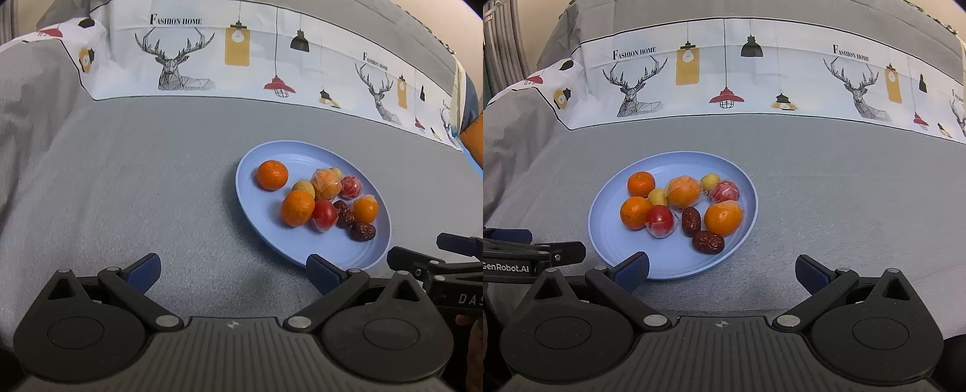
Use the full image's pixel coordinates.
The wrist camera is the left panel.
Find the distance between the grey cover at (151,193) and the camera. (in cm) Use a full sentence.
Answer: From where the picture was taken, the grey cover at (151,193) is about 23.5 cm away.
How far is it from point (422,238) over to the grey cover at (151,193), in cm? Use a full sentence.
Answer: The segment joining point (422,238) and the grey cover at (151,193) has a length of 39.2 cm.
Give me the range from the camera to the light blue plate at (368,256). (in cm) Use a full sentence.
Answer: From where the picture was taken, the light blue plate at (368,256) is about 21.1 cm away.
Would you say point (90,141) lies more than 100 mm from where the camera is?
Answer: yes
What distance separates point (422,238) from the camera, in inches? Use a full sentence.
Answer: The camera is separated from point (422,238) by 10.1 in.
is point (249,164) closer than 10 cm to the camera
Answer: no
